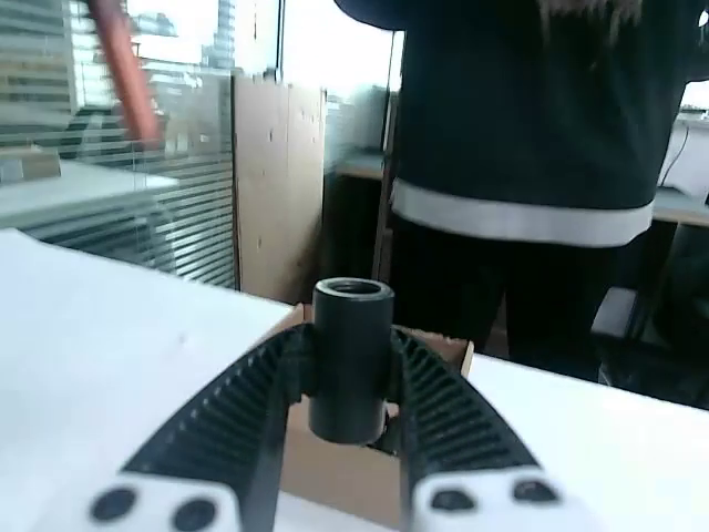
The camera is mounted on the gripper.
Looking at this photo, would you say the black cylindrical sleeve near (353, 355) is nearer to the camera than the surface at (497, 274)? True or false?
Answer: true
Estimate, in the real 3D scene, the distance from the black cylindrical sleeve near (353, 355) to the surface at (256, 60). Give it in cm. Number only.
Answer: 117.7
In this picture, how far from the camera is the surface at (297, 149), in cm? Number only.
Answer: 130.2
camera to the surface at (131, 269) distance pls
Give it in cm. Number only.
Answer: 61.0
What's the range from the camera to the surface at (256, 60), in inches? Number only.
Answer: 45.8
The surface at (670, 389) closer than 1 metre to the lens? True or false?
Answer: false
